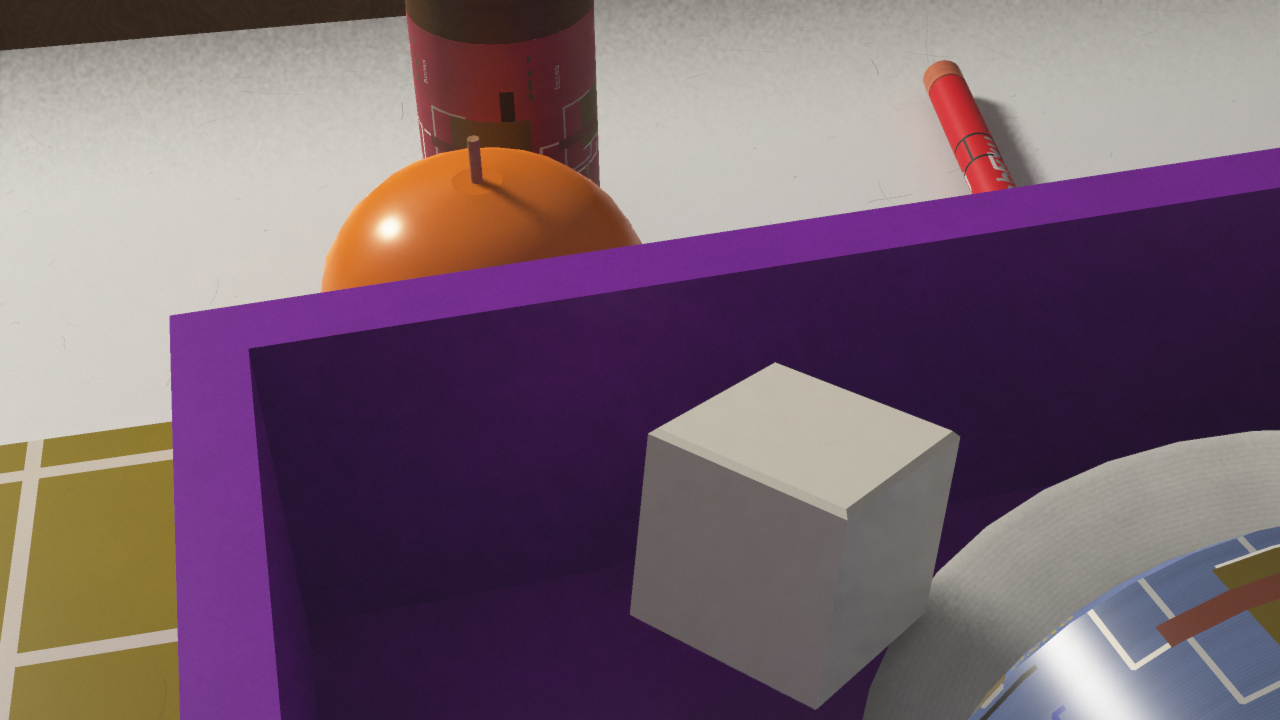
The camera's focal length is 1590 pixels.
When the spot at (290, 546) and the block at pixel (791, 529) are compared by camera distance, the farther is the spot at (290, 546).
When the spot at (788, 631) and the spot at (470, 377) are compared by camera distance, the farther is the spot at (470, 377).
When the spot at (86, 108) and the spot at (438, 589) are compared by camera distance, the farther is the spot at (86, 108).
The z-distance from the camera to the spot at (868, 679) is thirty-one centimetres.
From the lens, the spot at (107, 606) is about thirty-three centimetres away.
